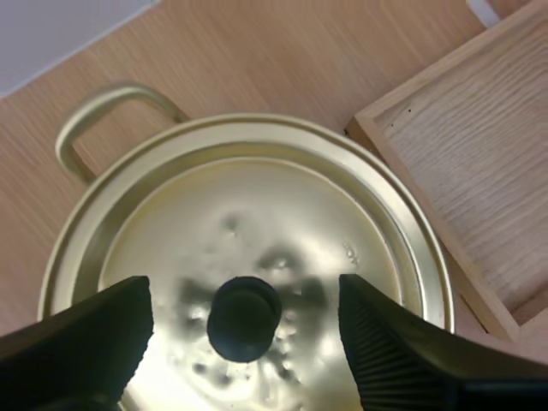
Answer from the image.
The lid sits 14.7 cm from the camera.
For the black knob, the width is 2.3 cm.
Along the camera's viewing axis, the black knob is 11.2 cm out.
